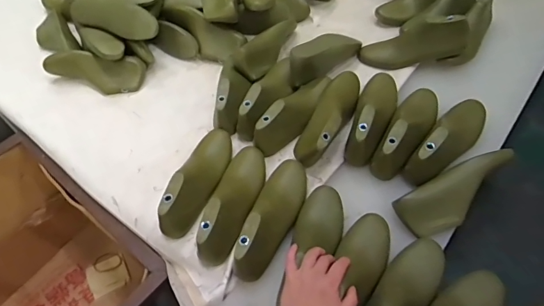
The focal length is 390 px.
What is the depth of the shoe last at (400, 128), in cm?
75.7
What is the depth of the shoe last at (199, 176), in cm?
73.3
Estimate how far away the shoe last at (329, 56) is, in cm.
86.9
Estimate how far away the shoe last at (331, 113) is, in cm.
78.4
